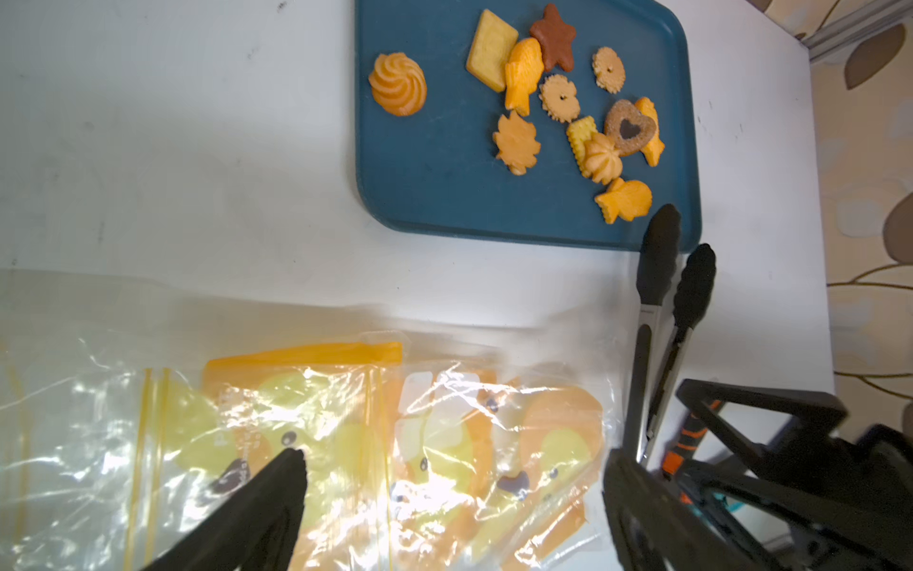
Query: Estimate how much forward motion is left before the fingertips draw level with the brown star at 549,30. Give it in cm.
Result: about 27.6 centimeters
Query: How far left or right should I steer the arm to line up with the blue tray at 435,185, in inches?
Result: left by 0.6 inches
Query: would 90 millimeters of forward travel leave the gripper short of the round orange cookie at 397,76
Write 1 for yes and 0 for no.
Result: 1
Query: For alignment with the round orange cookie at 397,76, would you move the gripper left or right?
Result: left
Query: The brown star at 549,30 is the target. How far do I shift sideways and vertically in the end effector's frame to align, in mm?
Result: right by 82 millimeters, then up by 146 millimeters
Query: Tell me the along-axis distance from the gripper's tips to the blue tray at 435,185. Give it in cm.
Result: about 18.4 centimeters
